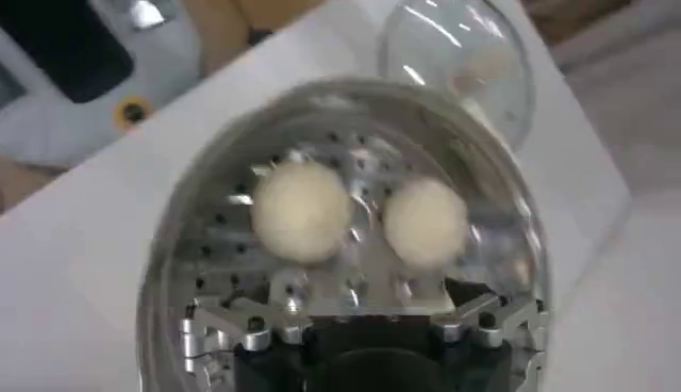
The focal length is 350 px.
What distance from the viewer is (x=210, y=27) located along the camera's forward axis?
107.7 cm

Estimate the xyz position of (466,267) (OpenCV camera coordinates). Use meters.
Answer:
(0.116, 0.063, 0.326)

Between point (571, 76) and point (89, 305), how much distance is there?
1489 mm

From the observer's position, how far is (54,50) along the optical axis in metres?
0.736

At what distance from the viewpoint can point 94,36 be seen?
764mm

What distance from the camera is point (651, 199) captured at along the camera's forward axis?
2.082ft

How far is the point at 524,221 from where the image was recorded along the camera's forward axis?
281 mm

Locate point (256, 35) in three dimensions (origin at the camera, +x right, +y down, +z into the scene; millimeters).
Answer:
(-281, -538, 1126)

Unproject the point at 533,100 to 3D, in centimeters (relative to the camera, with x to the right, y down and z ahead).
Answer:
(33.3, -17.5, 60.1)

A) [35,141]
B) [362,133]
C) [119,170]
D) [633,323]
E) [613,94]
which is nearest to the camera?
[362,133]

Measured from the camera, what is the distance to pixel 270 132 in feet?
0.884

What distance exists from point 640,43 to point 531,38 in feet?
2.472

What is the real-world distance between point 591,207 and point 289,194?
624 millimetres

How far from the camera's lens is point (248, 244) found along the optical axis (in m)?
0.266

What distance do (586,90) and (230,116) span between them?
1.314 metres

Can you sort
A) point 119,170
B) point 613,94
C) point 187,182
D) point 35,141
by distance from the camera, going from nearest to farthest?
point 187,182 → point 119,170 → point 35,141 → point 613,94

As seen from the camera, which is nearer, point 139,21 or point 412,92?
point 412,92

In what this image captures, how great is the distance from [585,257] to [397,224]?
50.8cm

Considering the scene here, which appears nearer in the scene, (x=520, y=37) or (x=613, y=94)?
(x=520, y=37)

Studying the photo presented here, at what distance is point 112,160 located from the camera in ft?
1.197

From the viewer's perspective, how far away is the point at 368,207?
306 mm

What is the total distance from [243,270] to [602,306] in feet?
1.824
